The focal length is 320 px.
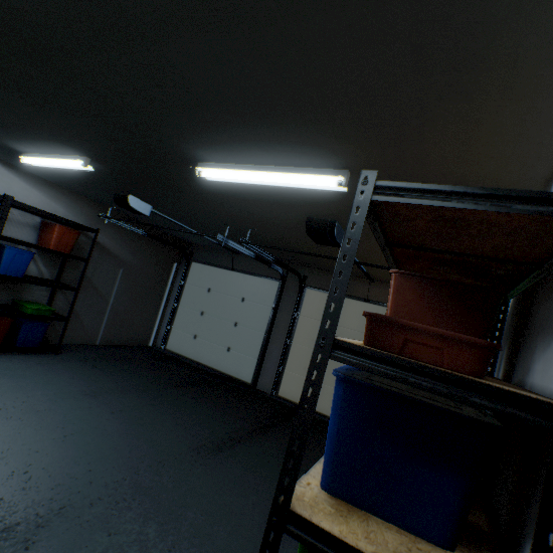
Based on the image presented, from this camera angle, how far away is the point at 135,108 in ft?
6.50

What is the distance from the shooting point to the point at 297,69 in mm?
1293

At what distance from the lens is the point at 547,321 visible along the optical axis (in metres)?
1.08

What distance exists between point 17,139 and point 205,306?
429cm

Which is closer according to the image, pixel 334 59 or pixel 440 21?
pixel 440 21

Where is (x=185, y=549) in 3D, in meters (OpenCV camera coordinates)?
(-0.55, 1.65, 1.92)

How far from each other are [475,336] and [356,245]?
0.81 m

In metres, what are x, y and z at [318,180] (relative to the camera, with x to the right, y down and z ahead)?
(0.27, -0.61, 2.05)

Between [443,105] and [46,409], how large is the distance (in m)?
3.98

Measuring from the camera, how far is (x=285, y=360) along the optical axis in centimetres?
590

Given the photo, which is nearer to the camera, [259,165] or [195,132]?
[195,132]

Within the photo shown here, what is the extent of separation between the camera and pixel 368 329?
3.17 feet

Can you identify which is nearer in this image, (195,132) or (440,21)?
(440,21)

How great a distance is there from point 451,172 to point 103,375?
4796 millimetres

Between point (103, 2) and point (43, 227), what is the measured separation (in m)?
4.49

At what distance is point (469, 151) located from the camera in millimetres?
1468

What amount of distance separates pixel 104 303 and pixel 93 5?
18.4ft

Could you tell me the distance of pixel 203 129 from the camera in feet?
6.53

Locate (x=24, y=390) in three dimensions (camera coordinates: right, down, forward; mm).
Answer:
(-2655, 1210, 3440)

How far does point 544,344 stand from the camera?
1.06 m

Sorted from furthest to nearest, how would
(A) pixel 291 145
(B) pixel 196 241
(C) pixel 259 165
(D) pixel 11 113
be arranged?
(B) pixel 196 241, (D) pixel 11 113, (C) pixel 259 165, (A) pixel 291 145

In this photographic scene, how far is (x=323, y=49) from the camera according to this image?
1.16 meters

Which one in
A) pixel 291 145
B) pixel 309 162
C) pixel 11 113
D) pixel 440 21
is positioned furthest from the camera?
pixel 11 113
